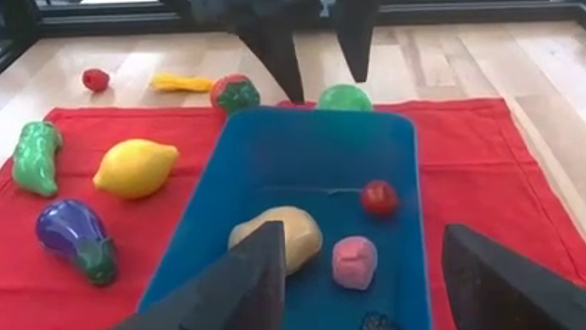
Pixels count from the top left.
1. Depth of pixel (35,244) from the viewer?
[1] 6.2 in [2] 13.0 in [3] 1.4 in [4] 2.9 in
[2] 13.0 in
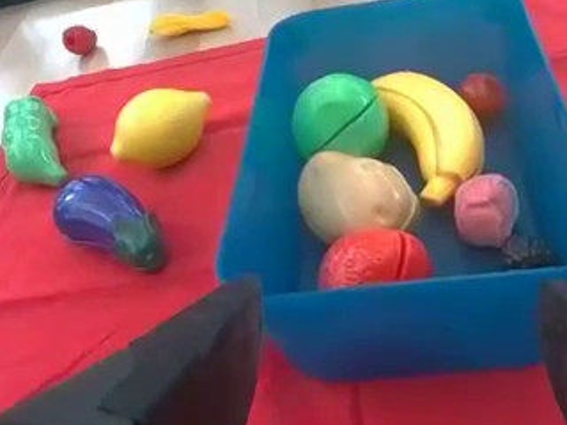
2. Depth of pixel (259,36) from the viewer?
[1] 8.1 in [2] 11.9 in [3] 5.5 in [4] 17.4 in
[4] 17.4 in
